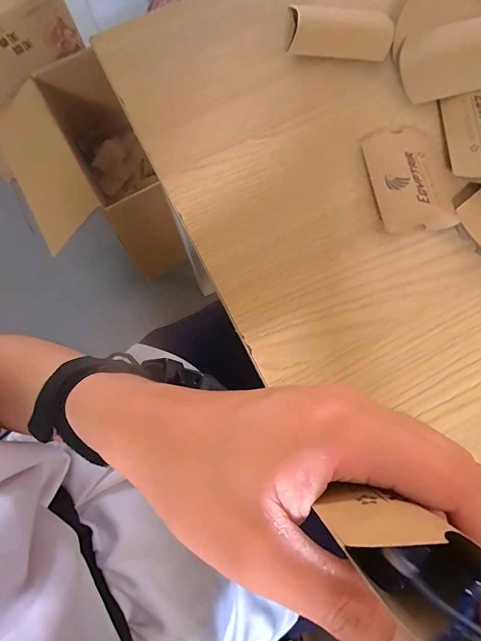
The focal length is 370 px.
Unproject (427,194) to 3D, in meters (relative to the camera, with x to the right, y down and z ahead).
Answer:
(0.141, -0.095, 0.275)

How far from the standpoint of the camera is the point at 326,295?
27.6 cm

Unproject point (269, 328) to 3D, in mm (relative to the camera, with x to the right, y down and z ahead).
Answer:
(21, 6, 271)

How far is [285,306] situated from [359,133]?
0.159 metres

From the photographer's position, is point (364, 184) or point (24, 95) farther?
point (24, 95)

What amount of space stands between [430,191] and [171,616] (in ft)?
1.312

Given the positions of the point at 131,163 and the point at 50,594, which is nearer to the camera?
the point at 50,594

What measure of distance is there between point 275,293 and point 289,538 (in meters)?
0.185

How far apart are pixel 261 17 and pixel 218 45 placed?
0.045 m

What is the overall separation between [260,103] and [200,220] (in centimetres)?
11.9

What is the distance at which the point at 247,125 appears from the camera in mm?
306

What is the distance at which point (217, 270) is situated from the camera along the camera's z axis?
0.278 m

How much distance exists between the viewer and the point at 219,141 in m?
0.300

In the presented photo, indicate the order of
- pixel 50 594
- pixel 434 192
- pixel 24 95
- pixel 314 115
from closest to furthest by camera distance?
pixel 50 594, pixel 434 192, pixel 314 115, pixel 24 95

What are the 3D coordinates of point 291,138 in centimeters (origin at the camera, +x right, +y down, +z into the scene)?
(4.3, -15.2, 30.6)

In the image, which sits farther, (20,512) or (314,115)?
(314,115)

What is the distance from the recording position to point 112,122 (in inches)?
38.46

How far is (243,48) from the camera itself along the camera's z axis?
1.041 feet

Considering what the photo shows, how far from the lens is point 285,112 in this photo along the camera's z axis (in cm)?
31.1

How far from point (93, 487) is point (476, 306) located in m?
0.362

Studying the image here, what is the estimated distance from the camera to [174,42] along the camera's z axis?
0.312m

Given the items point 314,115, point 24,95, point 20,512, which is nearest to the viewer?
point 20,512

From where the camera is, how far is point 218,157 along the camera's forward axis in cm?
29.9
